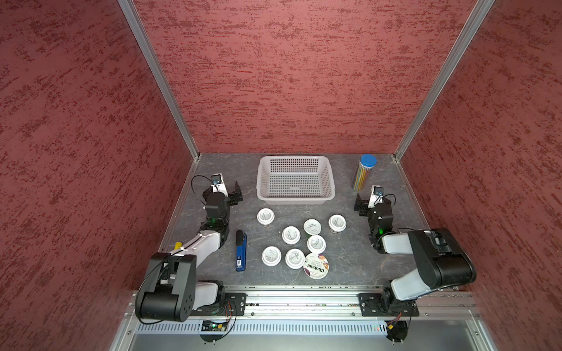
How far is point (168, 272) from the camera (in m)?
0.47
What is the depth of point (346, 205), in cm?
102.1
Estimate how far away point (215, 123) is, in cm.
110.4
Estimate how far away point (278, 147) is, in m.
1.24
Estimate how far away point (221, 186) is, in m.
0.76
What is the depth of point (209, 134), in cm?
116.9
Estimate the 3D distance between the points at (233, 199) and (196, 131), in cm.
56.6
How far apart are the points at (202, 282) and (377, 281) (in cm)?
63.3
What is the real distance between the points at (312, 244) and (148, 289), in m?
0.56
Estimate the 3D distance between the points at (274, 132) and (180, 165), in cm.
52.4
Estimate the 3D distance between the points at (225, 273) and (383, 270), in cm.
61.9
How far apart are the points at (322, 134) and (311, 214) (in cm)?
45.2
